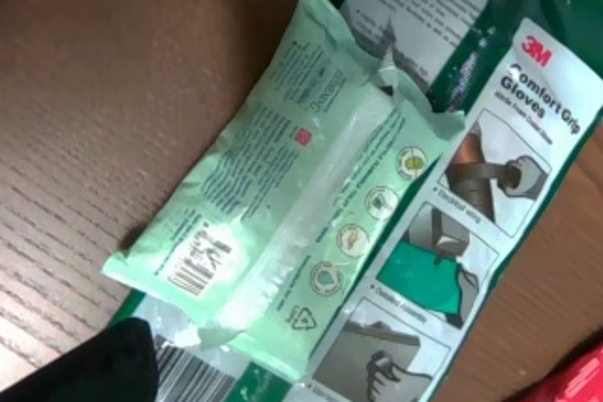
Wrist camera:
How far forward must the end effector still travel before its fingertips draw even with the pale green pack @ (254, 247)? 0.108 m
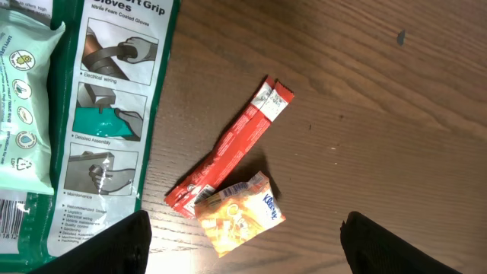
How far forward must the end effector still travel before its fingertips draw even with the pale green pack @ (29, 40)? 0.095 m
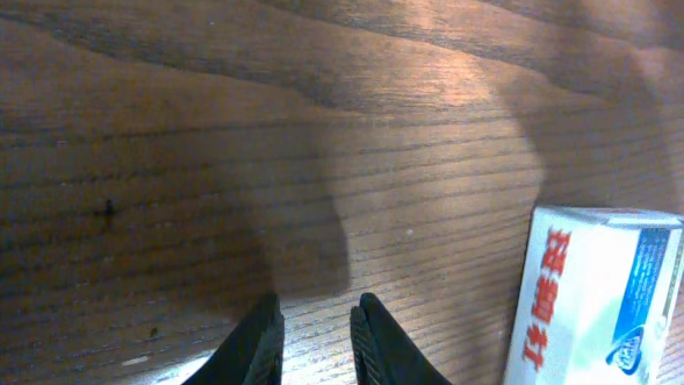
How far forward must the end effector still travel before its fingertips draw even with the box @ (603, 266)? 0.017 m
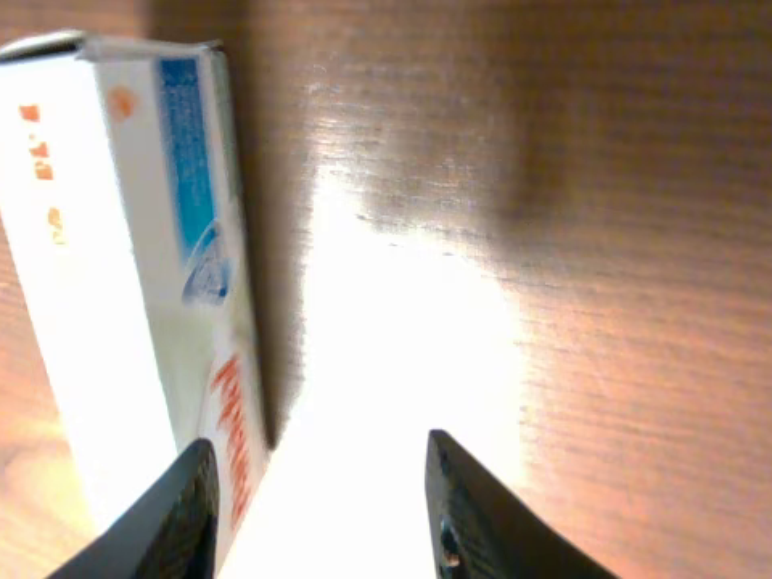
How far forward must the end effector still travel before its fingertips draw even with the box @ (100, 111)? 0.009 m
